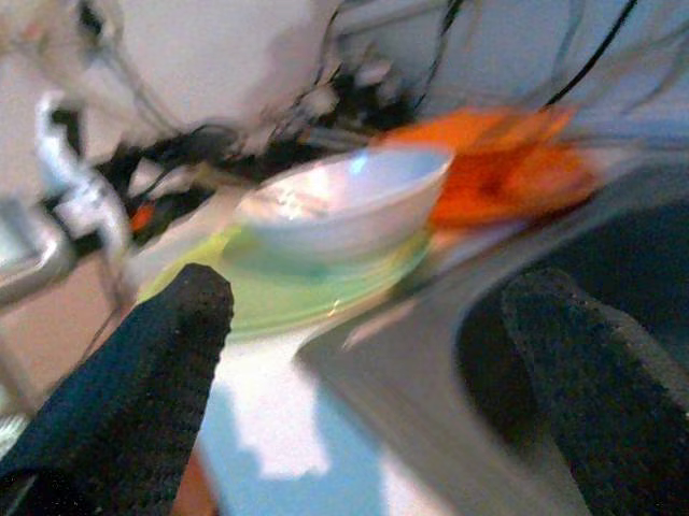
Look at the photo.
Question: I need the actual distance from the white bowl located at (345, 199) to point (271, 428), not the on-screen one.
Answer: approx. 217 mm

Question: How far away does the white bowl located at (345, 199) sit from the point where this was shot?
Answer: approx. 380 mm

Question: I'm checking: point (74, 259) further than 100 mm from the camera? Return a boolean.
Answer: true

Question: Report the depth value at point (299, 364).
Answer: approx. 252 mm

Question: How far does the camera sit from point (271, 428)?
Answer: approx. 214 mm

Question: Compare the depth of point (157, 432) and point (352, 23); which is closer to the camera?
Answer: point (157, 432)

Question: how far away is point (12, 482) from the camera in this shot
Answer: approx. 49 mm

